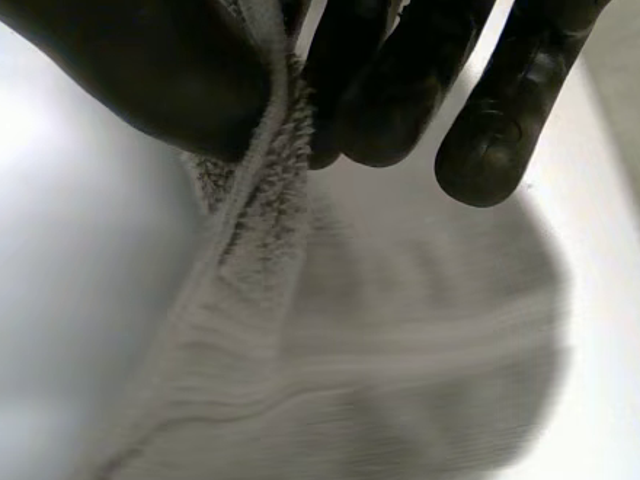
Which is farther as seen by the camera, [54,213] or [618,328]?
[618,328]

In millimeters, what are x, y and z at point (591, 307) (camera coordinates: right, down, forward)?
(239, 59, 514)

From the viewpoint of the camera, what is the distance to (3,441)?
192 mm

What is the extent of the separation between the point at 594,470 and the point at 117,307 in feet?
1.174

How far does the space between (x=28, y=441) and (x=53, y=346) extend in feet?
0.107

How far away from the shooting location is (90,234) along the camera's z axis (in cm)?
22.8

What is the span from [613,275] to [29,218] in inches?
20.84

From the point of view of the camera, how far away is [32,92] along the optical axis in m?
0.230

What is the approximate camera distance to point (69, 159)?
0.757 ft

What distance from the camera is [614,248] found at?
0.590 metres

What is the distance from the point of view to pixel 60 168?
0.228 metres

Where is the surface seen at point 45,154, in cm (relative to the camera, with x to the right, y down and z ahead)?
(-11.1, -3.4, 22.6)

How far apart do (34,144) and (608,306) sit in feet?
1.647

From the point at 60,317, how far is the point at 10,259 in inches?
1.11

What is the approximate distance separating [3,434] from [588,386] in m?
0.414

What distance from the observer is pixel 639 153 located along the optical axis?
0.662 meters

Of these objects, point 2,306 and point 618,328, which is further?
point 618,328

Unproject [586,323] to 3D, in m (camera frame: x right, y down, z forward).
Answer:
(0.227, 0.071, 0.498)

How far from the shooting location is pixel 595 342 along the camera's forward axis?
19.46 inches

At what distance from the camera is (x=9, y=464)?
0.191m
